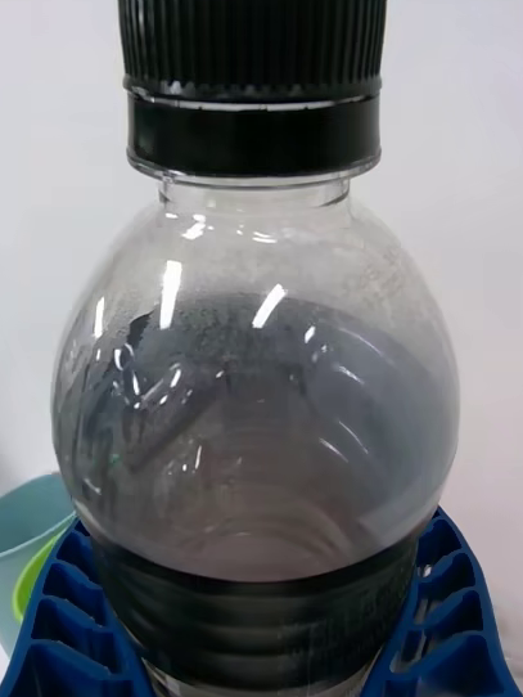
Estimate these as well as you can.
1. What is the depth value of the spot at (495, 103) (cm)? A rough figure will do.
~31 centimetres
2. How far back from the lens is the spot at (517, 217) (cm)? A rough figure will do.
~33 centimetres
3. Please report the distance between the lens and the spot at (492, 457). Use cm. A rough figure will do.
~40 centimetres
